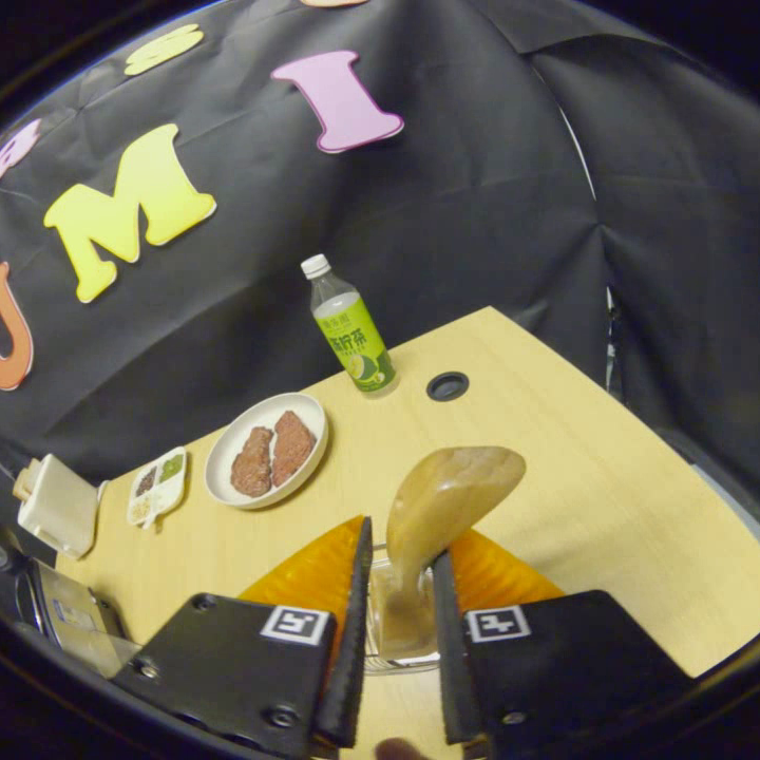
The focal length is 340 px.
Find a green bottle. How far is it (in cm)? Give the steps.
Position in the image: (349, 333)
Opposite edges: (324, 335), (369, 310)
Size in pixels = √((369 − 324)² + (335 − 310)²) = 51 px
Real size ≈ 6.1 cm
Distance = focal length × real size ÷ size in pixels = 340 × 6.1 ÷ 51 = 40.7 cm
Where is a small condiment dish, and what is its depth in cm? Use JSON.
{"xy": [155, 482], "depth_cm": 46.2}
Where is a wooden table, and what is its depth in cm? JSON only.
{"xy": [608, 507], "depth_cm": 21.3}
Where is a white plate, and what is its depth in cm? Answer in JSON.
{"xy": [219, 464], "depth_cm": 43.3}
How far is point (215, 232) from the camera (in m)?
0.48
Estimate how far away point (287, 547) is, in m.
0.30
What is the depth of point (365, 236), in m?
0.55
